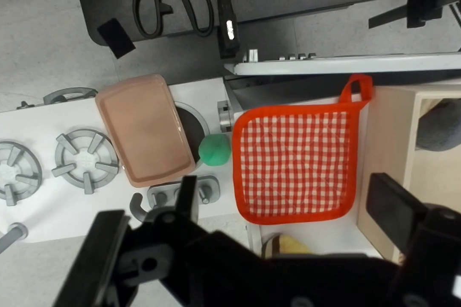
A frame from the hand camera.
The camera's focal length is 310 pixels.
The width across the tray at (145, 129) works out to 14.8 cm.
Based on the photo, the length of the tray at (145, 129) is estimated at 22.4 cm.
The grey plushy at (446, 126) and the box at (389, 140) are 3.6 cm apart.
The photo places the oven mitt at (296, 163) at a depth of 27.4 cm.
